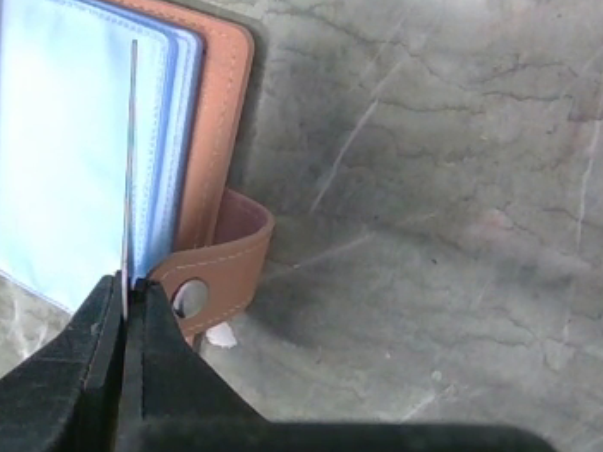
Query: Could you estimate how far point column 124, row 181 is from the camera? Roughly is fine.
Result: Point column 124, row 181 sits about 19 centimetres away.
Query: Say which is more distant from the camera: point column 52, row 19 or point column 145, row 363.
Result: It's point column 52, row 19.
Query: the depth at point column 272, row 275? Roughly is fine.
Result: Around 19 centimetres.
Query: Tell me the distance from the viewpoint to point column 182, row 2. Roughly is fine.
Result: About 18 centimetres from the camera.
Query: Check whether the distance from the camera to point column 0, row 160 is below 40 centimetres. Return a boolean.
Result: true
Query: How far is point column 378, row 341 from me, looking through this camera? Roughly is fine.
Result: The depth is 19 centimetres.
